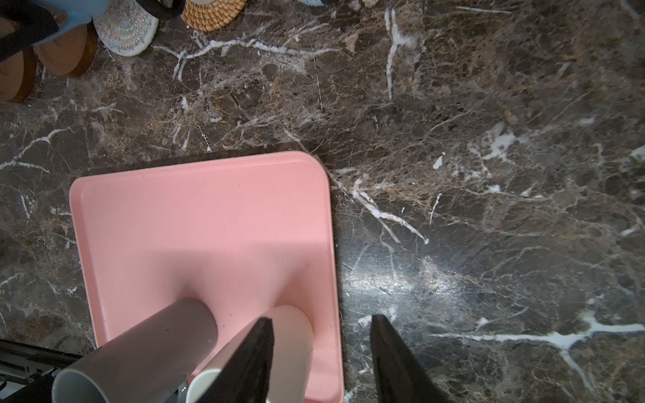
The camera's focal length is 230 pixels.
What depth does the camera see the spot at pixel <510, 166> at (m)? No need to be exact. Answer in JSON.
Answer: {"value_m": 0.18}
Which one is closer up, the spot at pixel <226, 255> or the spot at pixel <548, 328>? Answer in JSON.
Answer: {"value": "spot at pixel <548, 328>"}
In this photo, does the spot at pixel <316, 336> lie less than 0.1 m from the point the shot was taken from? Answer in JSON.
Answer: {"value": false}
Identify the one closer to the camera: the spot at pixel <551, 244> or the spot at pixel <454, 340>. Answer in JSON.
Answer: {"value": "spot at pixel <551, 244>"}
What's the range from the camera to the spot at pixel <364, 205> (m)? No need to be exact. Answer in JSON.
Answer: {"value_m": 0.22}
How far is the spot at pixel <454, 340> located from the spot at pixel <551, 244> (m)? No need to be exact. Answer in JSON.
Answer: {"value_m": 0.11}
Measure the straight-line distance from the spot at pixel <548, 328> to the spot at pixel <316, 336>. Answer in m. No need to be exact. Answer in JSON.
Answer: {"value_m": 0.21}
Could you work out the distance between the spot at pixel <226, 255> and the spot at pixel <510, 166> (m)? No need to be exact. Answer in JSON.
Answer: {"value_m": 0.29}
